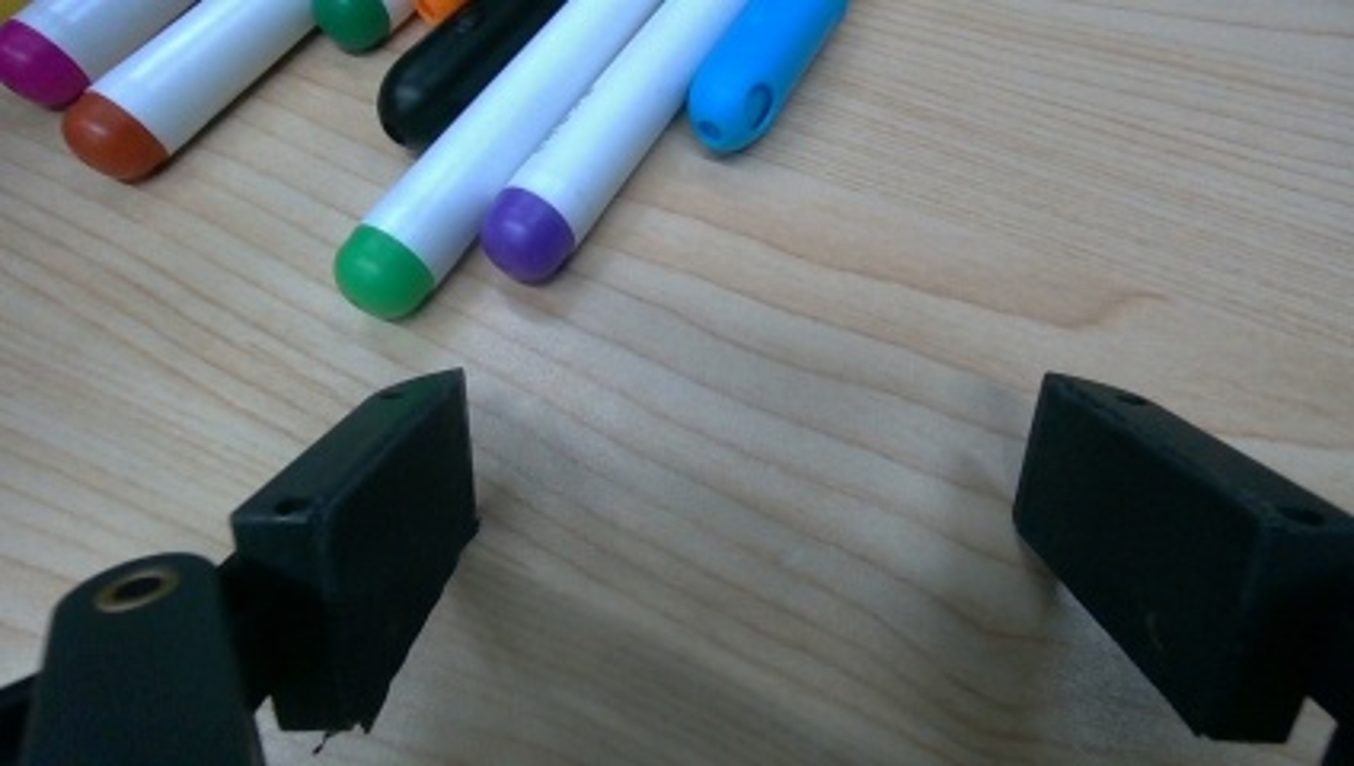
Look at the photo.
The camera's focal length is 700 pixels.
**Width across the purple cap at pixel <528, 244>, please. Use centimeters.**
roughly 1.4 cm

**Tell me the distance between the purple cap at pixel <528, 244> and the light-blue marker at pixel <755, 68>. Use centimeters.**
roughly 5.3 cm

